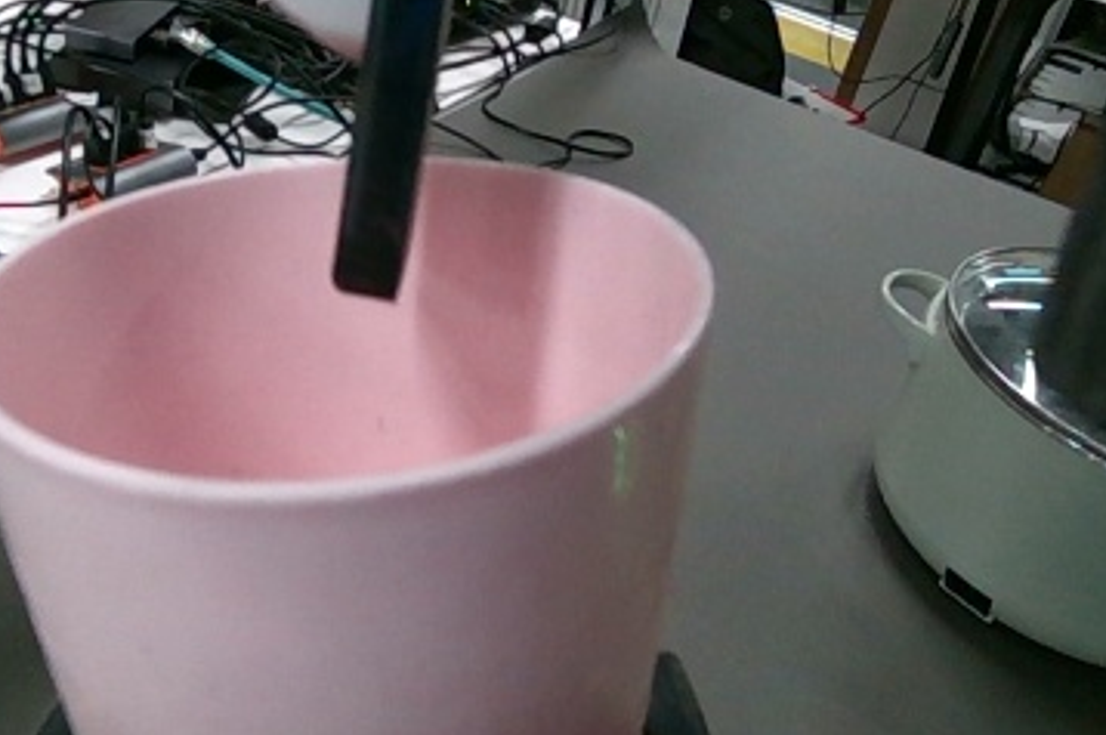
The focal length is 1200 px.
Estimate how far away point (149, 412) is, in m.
0.138
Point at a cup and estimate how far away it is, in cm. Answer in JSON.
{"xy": [359, 575], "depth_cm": 8.8}
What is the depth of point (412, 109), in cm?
13.2
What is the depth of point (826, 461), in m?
0.755
